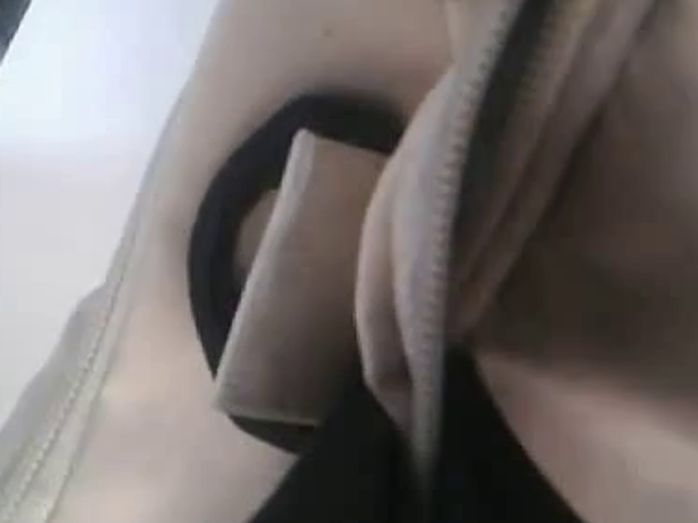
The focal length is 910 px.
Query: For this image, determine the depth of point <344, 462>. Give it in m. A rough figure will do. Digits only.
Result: 0.09
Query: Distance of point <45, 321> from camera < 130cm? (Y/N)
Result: Y.
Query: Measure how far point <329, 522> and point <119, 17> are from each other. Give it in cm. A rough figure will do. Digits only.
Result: 44
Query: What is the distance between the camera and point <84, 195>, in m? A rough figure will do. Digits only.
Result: 0.50
